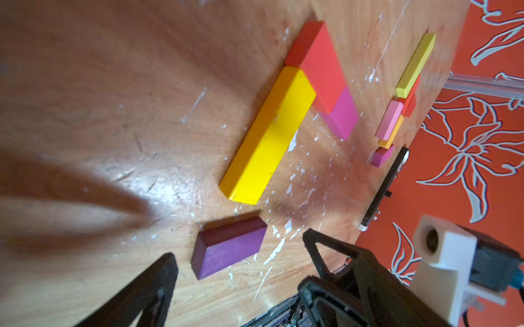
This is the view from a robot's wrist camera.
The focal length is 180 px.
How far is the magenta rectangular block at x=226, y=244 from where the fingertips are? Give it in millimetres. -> 47 millimetres
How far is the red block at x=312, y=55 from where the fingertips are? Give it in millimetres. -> 117 millimetres
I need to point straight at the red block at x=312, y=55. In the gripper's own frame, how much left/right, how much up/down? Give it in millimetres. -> right by 30 millimetres, up by 90 millimetres
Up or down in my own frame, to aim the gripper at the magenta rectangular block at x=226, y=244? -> down
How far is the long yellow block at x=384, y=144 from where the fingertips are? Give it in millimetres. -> 343 millimetres
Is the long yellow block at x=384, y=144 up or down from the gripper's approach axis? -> down
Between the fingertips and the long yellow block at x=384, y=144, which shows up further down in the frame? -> the fingertips
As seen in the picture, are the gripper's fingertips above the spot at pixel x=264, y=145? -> no
